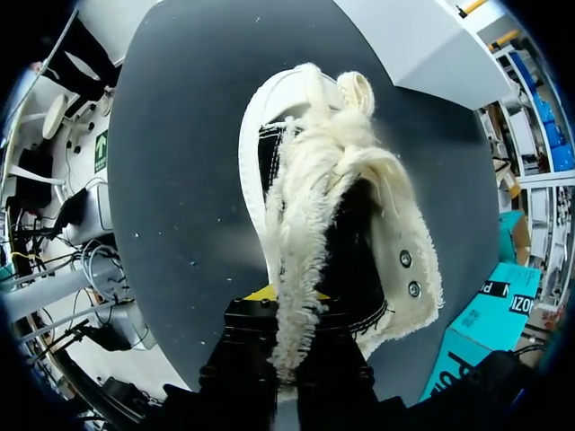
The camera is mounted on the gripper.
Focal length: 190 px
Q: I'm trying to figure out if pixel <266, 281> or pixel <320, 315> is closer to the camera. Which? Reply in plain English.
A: Pixel <320, 315> is in front.
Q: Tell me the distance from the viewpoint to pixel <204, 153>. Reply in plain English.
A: The camera is 14.7 centimeters from pixel <204, 153>.
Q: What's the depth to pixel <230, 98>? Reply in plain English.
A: It's about 15.0 centimeters away.
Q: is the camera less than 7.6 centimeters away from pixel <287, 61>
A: No.
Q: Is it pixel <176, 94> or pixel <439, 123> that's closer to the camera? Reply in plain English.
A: That would be pixel <176, 94>.
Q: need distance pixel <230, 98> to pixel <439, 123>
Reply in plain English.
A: ~28.6 centimeters
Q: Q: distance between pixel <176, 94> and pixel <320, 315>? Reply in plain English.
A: ~22.2 centimeters
